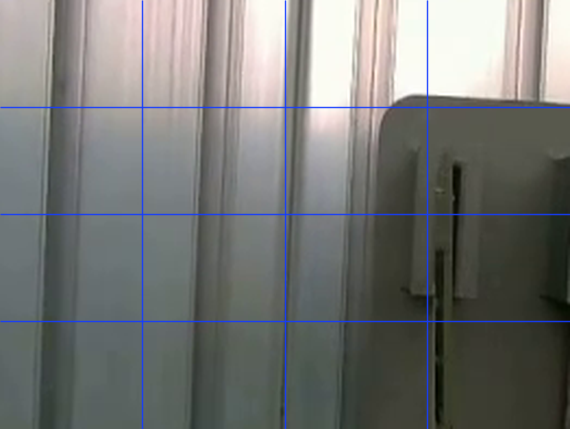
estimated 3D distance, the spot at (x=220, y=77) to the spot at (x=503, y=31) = 0.076m
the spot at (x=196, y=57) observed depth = 0.233m
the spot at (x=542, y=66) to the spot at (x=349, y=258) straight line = 0.072m
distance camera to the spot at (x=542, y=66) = 0.223m
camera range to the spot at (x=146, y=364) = 0.232m
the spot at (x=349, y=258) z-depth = 0.227m
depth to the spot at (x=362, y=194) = 0.227m
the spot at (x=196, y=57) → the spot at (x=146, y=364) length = 0.082m
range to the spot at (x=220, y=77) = 0.235m
